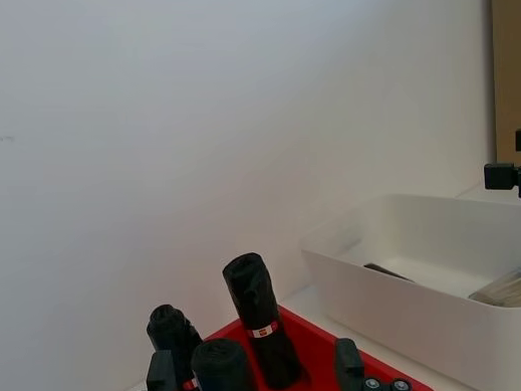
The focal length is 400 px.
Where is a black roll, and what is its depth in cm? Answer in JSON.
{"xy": [246, 273], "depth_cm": 39.3}
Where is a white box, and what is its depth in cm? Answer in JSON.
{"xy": [453, 245], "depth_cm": 54.3}
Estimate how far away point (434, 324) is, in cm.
38.0
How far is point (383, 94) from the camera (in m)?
0.664
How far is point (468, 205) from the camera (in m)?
0.504
